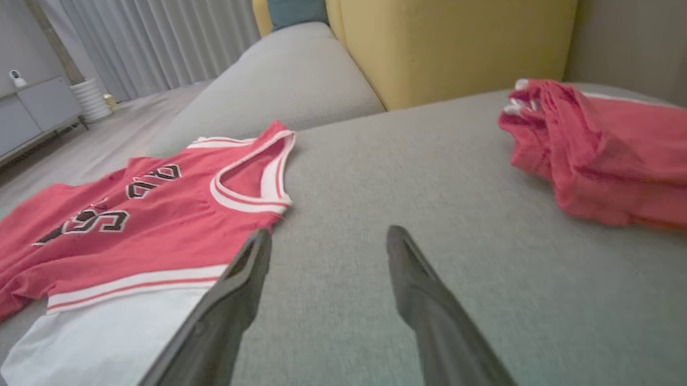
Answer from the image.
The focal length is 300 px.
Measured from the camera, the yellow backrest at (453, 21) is 51.1 centimetres away.
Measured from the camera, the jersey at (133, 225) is 27.6 centimetres away.
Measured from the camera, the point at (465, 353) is 6.4 centimetres away.
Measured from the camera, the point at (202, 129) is 66.1 centimetres away.
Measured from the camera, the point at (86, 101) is 274.8 centimetres away.
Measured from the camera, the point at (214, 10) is 318.6 centimetres away.
